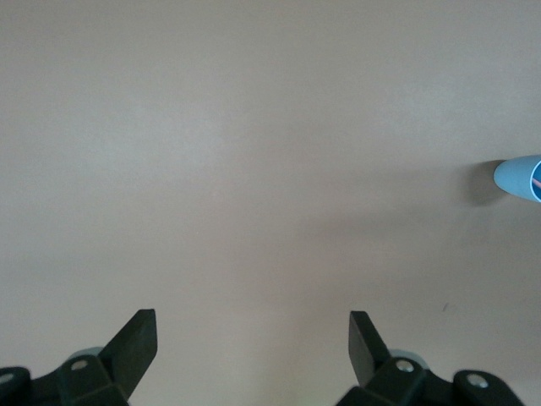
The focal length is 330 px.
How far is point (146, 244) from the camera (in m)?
0.616
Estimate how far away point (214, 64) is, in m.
0.563
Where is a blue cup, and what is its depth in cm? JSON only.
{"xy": [517, 175], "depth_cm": 51.6}
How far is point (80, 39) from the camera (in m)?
0.558
